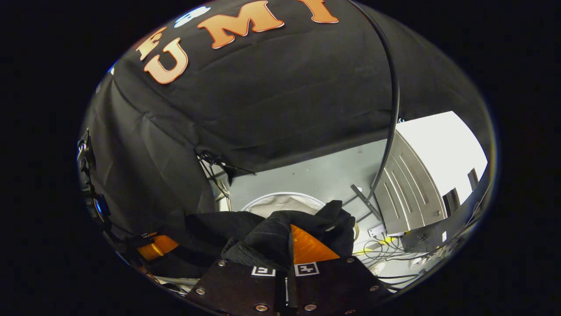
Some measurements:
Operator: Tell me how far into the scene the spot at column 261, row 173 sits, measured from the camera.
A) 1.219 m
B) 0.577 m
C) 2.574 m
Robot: A) 1.219 m
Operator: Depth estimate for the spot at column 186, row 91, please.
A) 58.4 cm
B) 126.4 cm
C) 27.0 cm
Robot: A) 58.4 cm
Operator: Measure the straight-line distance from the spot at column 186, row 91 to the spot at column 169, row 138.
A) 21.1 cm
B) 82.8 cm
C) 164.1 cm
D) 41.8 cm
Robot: D) 41.8 cm
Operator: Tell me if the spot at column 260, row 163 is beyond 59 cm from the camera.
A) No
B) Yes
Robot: B) Yes
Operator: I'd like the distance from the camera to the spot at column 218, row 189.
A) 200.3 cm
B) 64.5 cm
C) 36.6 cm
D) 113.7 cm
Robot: D) 113.7 cm
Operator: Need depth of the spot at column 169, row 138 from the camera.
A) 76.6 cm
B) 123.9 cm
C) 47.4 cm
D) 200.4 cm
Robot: A) 76.6 cm
